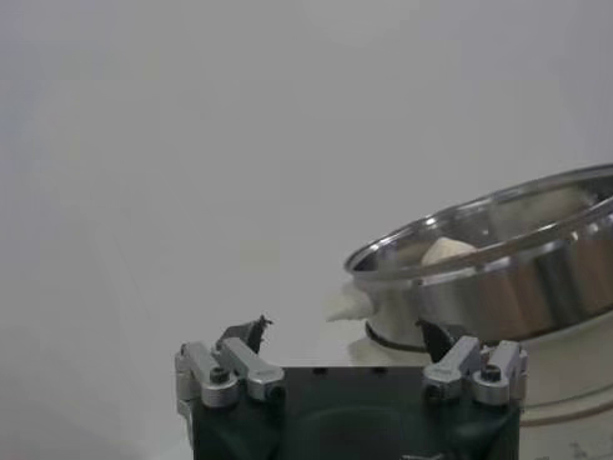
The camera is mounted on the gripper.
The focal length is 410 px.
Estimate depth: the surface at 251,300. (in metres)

Approximately 0.703 meters.

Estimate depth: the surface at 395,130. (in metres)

Approximately 0.756 meters.

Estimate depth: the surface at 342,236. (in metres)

Approximately 0.735 meters.

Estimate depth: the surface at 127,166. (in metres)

Approximately 0.653 meters.

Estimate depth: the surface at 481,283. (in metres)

Approximately 0.291 meters.

